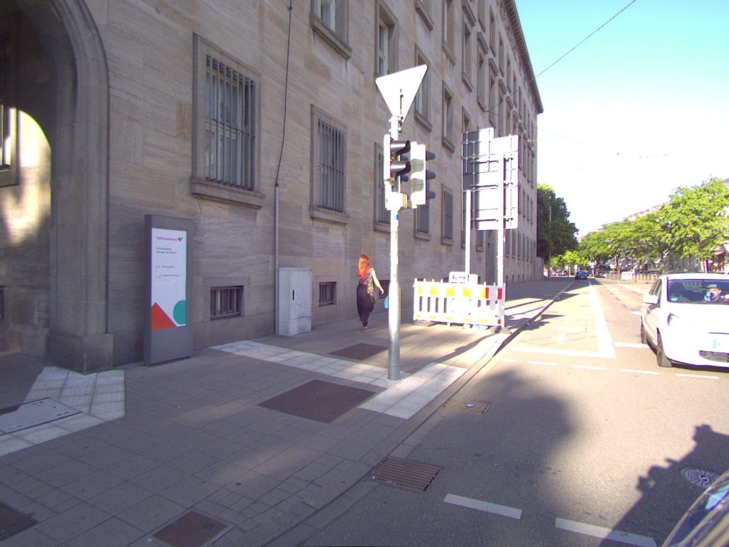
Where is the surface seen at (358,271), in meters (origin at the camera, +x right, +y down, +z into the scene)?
(-0.13, -0.04, 9.78)

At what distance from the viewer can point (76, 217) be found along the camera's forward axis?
5537 millimetres

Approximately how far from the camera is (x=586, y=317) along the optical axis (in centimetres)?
1437

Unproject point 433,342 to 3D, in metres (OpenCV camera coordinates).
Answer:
(1.34, 1.29, 8.88)

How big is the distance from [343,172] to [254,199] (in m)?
3.59

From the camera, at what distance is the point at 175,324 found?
20.5 ft

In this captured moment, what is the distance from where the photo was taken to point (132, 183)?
6036 millimetres

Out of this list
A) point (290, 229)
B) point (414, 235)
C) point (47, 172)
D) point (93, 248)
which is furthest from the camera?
point (414, 235)

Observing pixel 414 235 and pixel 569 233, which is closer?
pixel 414 235

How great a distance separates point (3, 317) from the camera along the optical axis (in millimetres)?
6601

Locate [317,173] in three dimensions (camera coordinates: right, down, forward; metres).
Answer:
(-1.06, -2.17, 10.13)

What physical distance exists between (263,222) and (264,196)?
1.55 feet

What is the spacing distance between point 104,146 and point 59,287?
5.96 feet

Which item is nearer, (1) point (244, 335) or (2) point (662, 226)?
(1) point (244, 335)

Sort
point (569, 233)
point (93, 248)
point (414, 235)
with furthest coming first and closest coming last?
point (569, 233) → point (414, 235) → point (93, 248)

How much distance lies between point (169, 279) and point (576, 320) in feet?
38.1

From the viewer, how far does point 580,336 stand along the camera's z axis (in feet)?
34.0

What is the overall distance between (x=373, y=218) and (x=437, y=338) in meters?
4.74

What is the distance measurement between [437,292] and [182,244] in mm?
6488

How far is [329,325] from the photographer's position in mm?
10108

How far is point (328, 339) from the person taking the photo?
8.54m

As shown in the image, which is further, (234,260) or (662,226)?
(662,226)

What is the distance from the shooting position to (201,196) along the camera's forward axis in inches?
279
